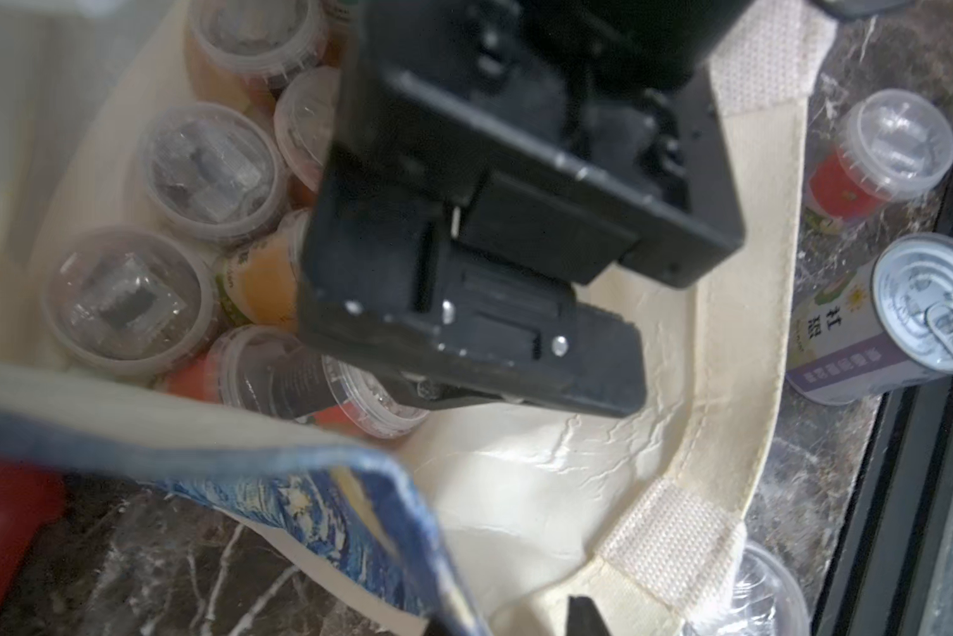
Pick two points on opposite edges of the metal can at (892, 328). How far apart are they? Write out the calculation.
Real size ≈ 6.9 cm
Opposite edges: (875, 258), (906, 386)
Size in pixels = √((906 - 875)² + (386 - 258)²) = 132 px
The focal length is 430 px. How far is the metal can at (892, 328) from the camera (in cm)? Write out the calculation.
Distance = focal length × real size / size in pixels = 430 × 6.9 / 132 = 22.5 cm
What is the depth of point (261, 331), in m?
0.224
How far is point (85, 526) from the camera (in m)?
0.255
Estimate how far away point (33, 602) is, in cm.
24.5
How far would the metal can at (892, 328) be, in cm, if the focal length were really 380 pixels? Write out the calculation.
Distance = focal length × real size / size in pixels = 380 × 6.9 / 132 = 19.9 cm
